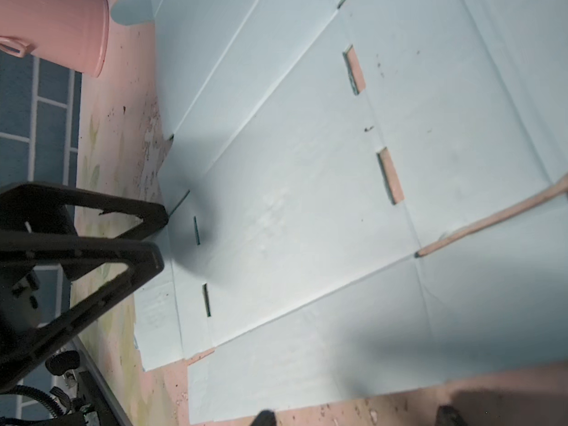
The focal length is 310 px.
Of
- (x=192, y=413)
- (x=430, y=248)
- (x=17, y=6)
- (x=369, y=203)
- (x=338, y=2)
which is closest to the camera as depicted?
(x=430, y=248)

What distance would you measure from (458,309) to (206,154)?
0.180m

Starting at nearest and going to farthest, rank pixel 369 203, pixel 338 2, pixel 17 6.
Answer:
pixel 369 203 < pixel 338 2 < pixel 17 6

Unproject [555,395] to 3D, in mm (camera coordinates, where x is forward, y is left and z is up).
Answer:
(61, -68, -42)

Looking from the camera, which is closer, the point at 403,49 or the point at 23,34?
the point at 403,49

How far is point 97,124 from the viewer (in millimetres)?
481

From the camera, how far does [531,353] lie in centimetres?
6.6

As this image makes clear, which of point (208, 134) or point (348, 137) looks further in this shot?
point (208, 134)

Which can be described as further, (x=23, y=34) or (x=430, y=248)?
(x=23, y=34)

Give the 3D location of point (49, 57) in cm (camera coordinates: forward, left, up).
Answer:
(46.1, 26.6, 16.8)

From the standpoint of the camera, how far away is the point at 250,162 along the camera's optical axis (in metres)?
0.178

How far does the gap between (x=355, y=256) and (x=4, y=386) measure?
0.519 ft

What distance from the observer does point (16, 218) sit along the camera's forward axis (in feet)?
0.762

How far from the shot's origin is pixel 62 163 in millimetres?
618

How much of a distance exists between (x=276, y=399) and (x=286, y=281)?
0.177ft

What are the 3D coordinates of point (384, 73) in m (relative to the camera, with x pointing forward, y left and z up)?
(0.113, -0.038, 0.047)

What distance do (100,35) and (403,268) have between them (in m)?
0.485

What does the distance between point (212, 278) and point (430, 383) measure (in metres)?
0.147

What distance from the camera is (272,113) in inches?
6.50

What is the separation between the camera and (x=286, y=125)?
155 mm

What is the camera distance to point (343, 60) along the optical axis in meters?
0.130

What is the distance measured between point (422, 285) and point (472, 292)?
0.053ft

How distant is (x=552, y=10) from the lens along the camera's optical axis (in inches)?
2.85
